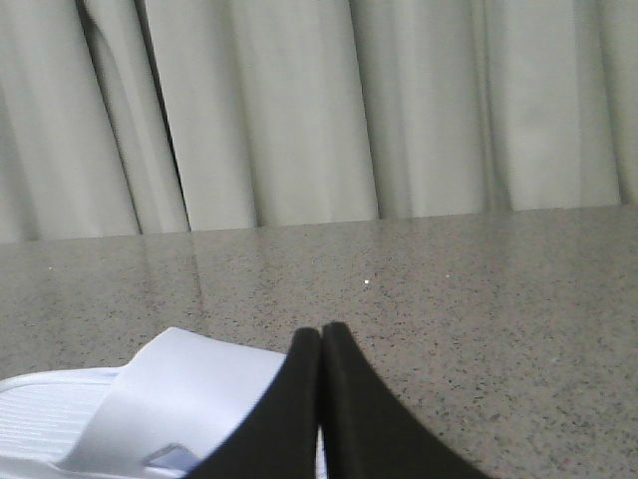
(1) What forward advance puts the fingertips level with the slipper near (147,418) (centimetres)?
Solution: 7.3
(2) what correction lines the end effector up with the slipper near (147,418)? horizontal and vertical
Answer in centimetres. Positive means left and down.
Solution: 7.6, 8.0
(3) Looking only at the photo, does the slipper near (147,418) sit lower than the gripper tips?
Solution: yes
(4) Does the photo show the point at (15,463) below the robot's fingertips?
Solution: yes
